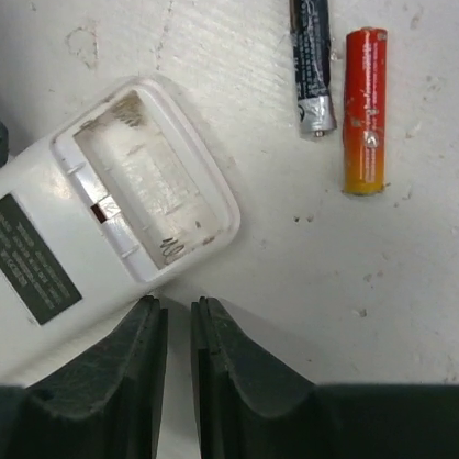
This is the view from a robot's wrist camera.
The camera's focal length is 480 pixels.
From the black label near (4, 231) to the dark battery near (305, 57): what is the 3D move in camera-relative left/right, up/down and forward/back? Give it in metres. Count right and down and forward as positive.
Answer:
[+0.084, -0.045, -0.014]
From the camera's view, to reach the reddish battery near (367, 41), which way must the black label travel horizontally?
Answer:
right
Toward the black label in the image: is the reddish battery near (367, 41) moved up or down?
Answer:
down
